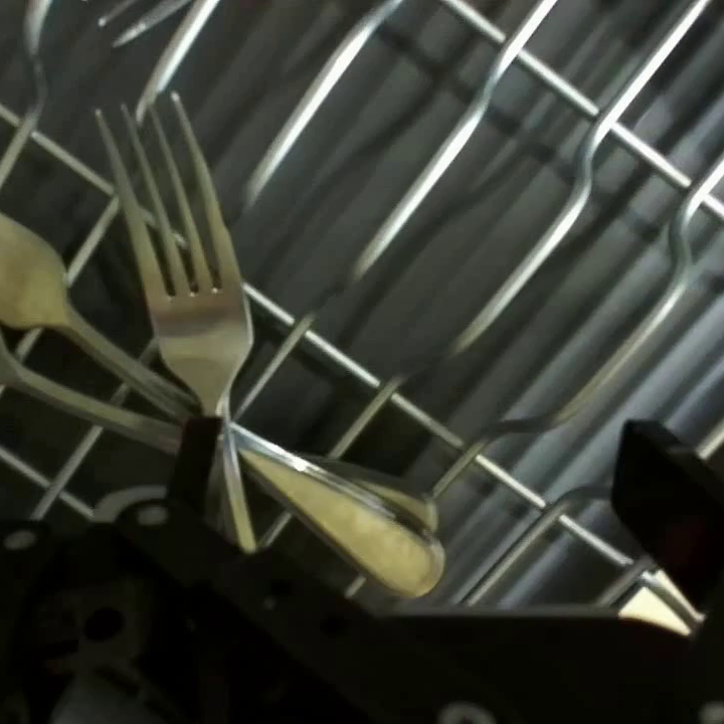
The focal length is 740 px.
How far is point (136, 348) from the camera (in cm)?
22.1
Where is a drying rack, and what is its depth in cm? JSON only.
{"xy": [608, 134], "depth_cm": 19.7}
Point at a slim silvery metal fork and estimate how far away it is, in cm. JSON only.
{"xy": [197, 305], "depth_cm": 19.9}
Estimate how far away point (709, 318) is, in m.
0.208
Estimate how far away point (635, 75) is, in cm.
19.0
